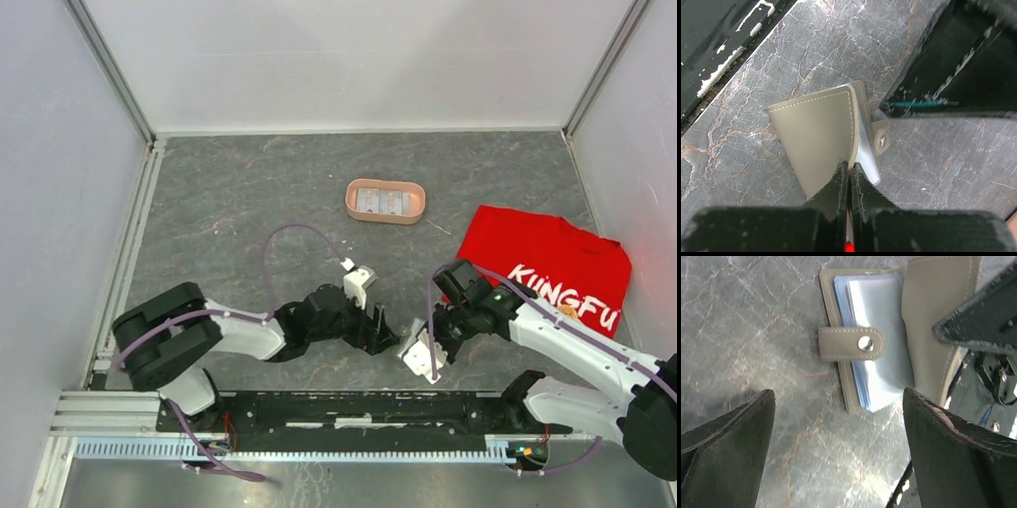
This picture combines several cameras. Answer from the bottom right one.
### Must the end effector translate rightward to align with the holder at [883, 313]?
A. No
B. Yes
B

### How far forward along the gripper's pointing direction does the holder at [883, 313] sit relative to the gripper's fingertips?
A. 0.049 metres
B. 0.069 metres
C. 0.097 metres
B

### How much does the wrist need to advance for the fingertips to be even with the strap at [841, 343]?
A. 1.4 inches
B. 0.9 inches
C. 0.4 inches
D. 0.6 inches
A

